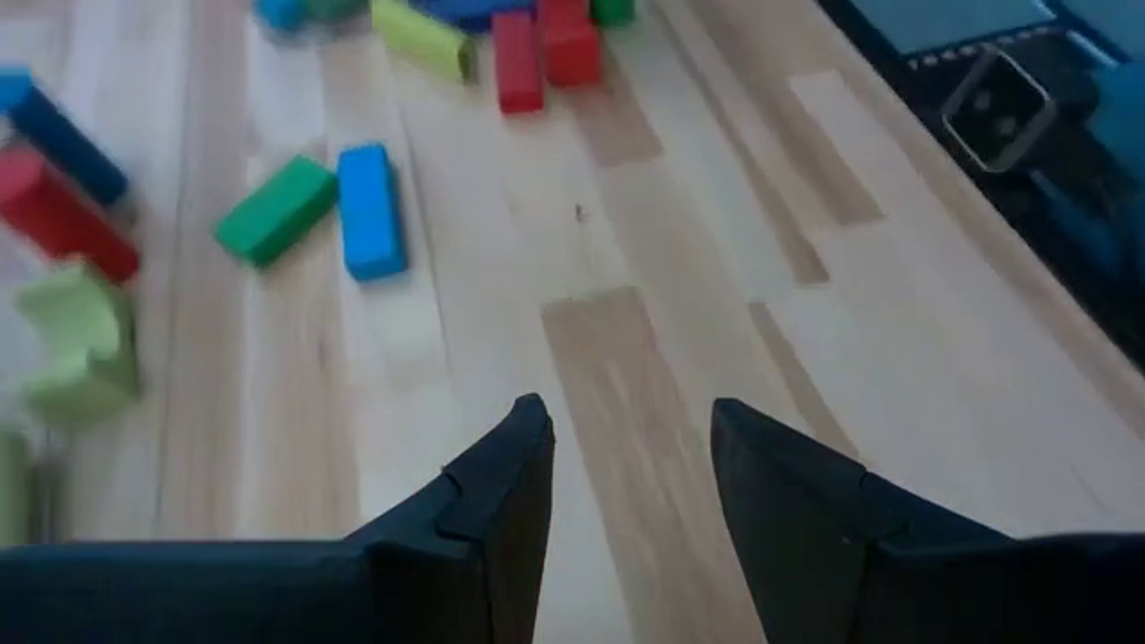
[request] Hooking the blue bar at 371,240 and towing it rightward across the picture would take it which way, toward the centre or away from the centre?
(1) toward the centre (2) away from the centre
[reply] 1
[request] From the camera's view, which side of the red block at 45,211 faces away from the yellow-green bar at 423,38, left or right, so a sideways reach there won't hit the yellow-green bar at 423,38?
(1) left (2) right
[reply] 1
[request] Which border of the frame, left or right, lies nearest the red block at 45,211?
(1) right (2) left
[reply] 2
